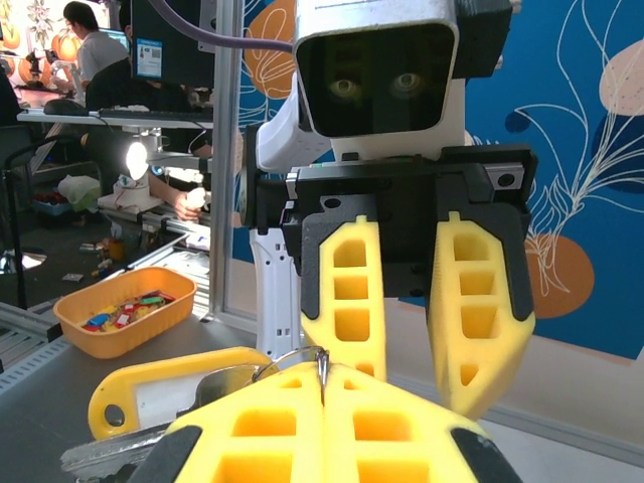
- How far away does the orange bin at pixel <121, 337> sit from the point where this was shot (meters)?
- 0.676 m
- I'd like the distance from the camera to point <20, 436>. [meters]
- 0.535 m
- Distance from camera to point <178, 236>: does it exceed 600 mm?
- yes
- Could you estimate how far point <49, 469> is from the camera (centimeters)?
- 50.0 cm
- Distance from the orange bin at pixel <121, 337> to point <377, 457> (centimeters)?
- 72.2 cm
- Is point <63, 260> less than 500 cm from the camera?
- yes
